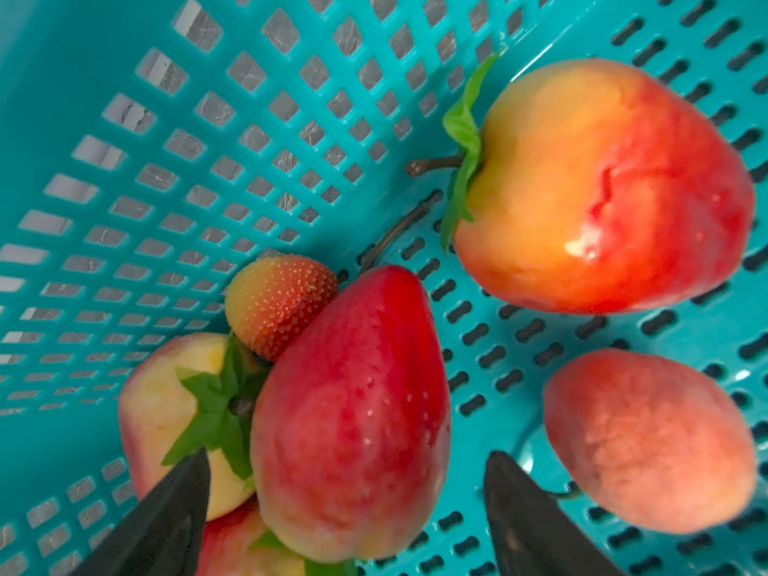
Query: Which way should the camera pan to bring the teal basket at (187, 104) to the middle of the frame: right or left?
Result: left
Query: Which side of the teal basket at (187, 104) do I nudge, right or left, so it ends up farther from the middle of the image?
Result: right
